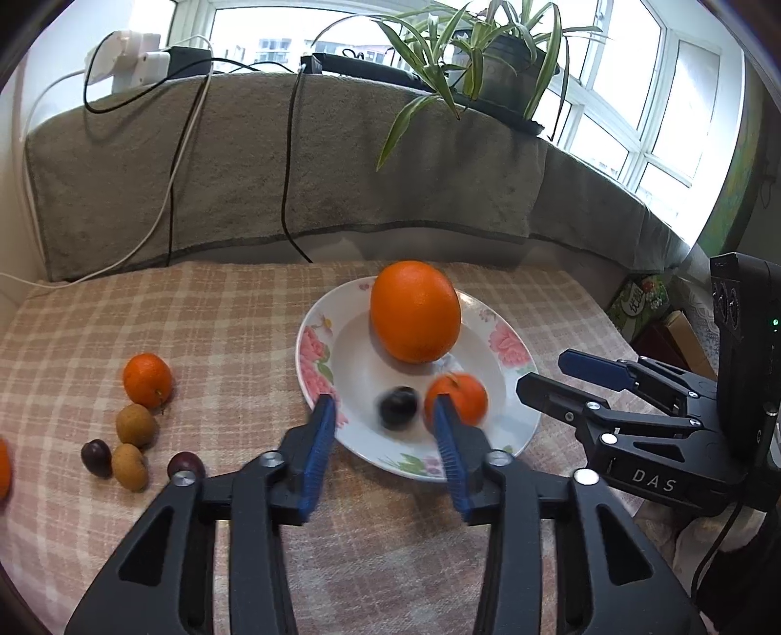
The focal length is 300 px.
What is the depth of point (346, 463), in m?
0.168
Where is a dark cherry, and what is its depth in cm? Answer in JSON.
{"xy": [183, 461], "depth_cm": 12.5}
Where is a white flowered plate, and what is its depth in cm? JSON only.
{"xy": [340, 358], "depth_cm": 20.7}
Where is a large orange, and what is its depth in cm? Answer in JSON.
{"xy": [416, 309], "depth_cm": 19.6}
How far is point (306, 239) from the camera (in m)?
0.318
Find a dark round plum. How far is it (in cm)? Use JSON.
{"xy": [397, 406], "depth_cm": 17.7}
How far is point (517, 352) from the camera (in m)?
0.228
